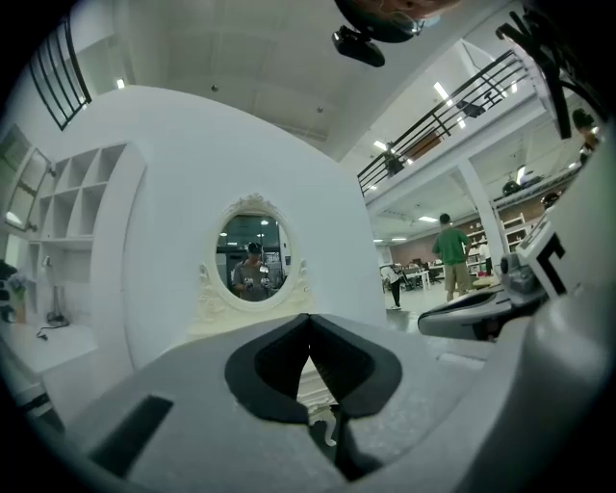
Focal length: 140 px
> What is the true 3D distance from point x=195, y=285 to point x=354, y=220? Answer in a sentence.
Point x=195, y=285 and point x=354, y=220 sit about 126.4 centimetres from each other.
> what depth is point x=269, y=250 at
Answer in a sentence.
The estimated depth of point x=269, y=250 from the camera is 89.8 centimetres.
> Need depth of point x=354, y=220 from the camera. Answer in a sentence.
From the lens, point x=354, y=220 is about 125.4 centimetres away.
